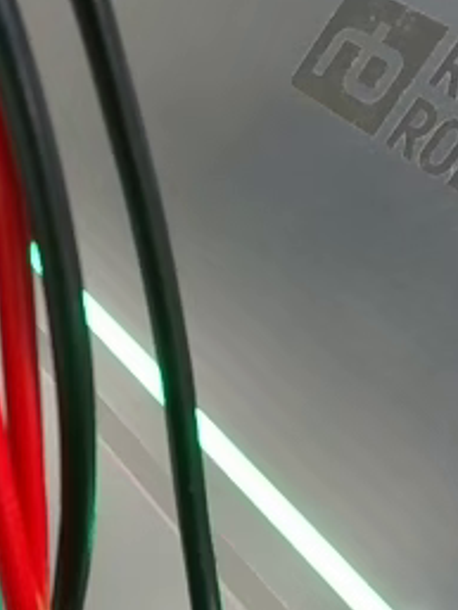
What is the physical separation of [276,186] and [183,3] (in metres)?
0.04

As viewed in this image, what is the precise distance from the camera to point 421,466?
0.386ft

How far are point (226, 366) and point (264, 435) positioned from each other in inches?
0.49

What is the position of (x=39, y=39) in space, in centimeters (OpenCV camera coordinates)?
(-3.8, -5.3, 18.6)

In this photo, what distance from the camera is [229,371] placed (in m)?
0.14

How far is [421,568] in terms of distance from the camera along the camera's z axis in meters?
0.12

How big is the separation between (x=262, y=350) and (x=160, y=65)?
56mm

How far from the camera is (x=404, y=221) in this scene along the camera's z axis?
0.13 m

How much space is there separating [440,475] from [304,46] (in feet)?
0.22

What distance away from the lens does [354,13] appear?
0.14 m

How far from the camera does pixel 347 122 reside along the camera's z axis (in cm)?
13.6

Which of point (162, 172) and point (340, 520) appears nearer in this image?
point (340, 520)

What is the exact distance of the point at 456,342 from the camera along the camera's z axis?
11.9cm

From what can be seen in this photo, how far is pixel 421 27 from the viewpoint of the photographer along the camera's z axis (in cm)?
13.2

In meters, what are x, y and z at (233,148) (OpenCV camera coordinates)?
(0.000, -0.024, 0.147)

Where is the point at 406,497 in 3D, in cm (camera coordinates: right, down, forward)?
(2.2, 2.4, 11.8)

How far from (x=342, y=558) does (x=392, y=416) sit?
0.064ft

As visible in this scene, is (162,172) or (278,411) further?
(162,172)

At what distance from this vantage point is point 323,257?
5.24 inches
